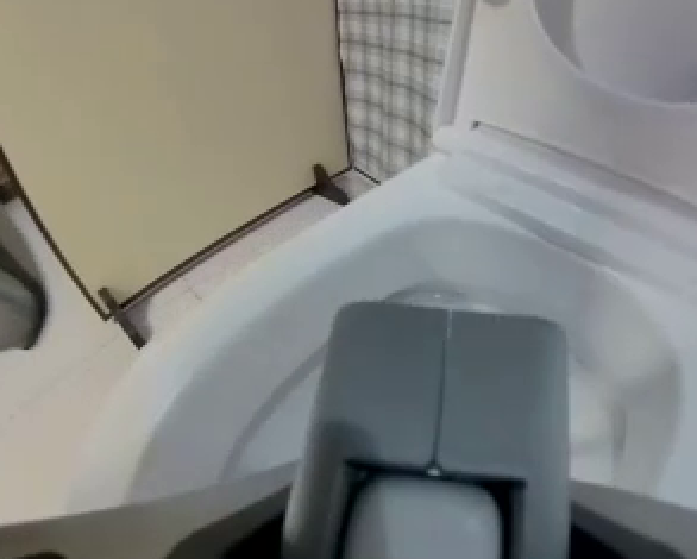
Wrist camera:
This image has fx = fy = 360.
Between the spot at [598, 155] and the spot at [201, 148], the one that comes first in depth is the spot at [598, 155].
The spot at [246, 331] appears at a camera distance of 0.24m.
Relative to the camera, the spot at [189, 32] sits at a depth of 0.73m.
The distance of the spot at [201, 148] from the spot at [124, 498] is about 0.88m.
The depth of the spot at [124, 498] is 0.16m.
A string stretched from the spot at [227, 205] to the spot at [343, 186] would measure 0.38m.
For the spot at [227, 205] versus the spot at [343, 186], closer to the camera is the spot at [227, 205].
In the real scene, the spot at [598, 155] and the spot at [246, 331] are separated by 0.32m, point to point.
